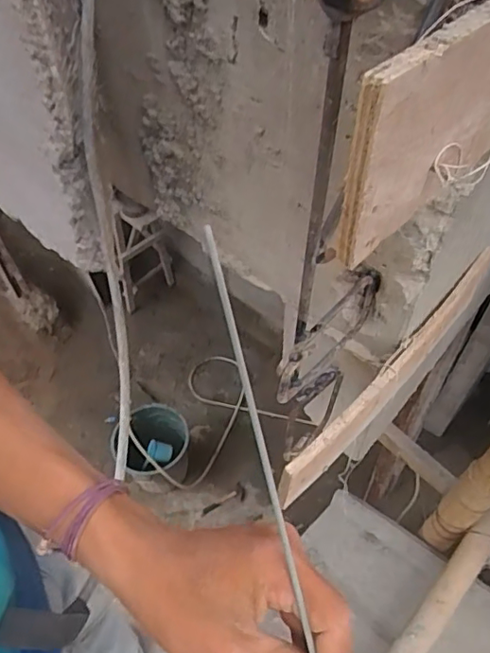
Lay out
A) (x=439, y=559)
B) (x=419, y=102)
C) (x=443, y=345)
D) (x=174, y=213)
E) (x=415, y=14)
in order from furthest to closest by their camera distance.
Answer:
(x=439, y=559)
(x=443, y=345)
(x=174, y=213)
(x=415, y=14)
(x=419, y=102)

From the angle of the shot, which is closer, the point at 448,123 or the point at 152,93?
the point at 448,123

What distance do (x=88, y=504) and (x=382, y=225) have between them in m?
0.218

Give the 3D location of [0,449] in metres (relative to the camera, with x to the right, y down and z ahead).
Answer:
(-0.129, 0.065, 0.302)

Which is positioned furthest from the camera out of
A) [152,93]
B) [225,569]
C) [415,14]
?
[152,93]

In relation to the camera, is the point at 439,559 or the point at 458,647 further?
the point at 439,559

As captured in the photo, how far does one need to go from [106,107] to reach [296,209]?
30.2 cm

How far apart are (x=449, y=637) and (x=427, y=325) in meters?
1.092

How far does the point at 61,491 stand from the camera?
30.0 cm

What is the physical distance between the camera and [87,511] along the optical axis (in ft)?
0.978

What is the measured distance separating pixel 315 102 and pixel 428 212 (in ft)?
0.429

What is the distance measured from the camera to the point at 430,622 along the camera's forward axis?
1.229m

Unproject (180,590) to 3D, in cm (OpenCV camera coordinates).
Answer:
(-3.1, 13.0, 27.2)

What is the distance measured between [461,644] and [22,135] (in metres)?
1.415

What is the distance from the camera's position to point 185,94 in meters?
0.554

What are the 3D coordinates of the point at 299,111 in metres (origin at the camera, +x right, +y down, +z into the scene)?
(0.048, -0.183, 0.460)

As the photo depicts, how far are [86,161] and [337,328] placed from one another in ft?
1.087

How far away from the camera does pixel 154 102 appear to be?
1.971 feet

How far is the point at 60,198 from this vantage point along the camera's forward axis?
638mm

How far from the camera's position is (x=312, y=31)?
0.407 metres

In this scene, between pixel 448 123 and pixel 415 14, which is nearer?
pixel 448 123

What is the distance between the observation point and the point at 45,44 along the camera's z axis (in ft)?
1.551

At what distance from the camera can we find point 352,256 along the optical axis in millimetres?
289
